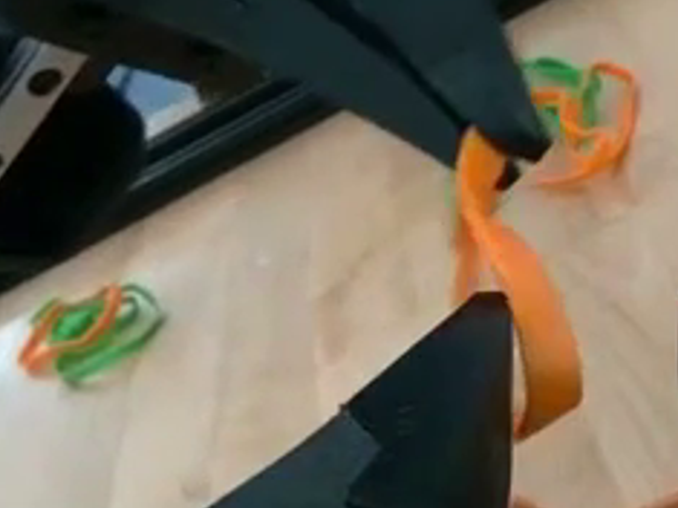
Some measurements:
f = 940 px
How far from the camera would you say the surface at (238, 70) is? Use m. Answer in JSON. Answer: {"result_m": 0.173}
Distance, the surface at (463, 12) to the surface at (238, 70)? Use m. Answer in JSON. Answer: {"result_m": 0.059}
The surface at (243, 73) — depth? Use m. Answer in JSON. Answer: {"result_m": 0.175}
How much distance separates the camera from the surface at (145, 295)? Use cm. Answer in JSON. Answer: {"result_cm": 50.6}
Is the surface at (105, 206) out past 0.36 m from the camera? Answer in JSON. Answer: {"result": false}
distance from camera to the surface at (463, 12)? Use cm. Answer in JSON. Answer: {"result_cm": 12.6}
